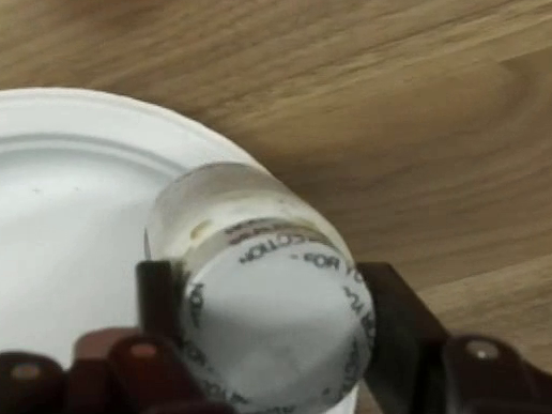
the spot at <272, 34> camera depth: 28 cm.
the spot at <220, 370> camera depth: 16 cm.
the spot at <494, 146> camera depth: 31 cm.
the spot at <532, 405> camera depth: 11 cm.
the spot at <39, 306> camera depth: 29 cm.
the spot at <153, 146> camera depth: 26 cm.
